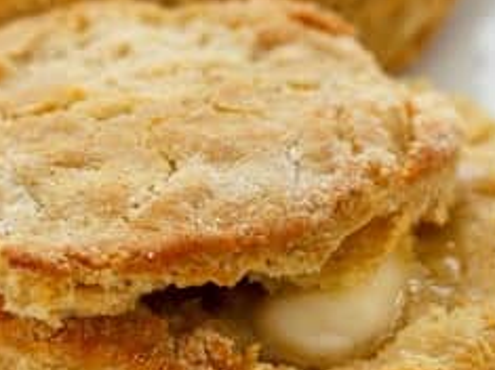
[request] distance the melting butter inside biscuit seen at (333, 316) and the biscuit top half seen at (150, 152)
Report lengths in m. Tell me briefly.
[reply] It's about 0.024 metres.
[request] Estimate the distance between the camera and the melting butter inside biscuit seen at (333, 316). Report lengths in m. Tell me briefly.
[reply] I'd estimate 0.438 metres.
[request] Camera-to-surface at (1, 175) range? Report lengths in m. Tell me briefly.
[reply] 0.441 metres or so.
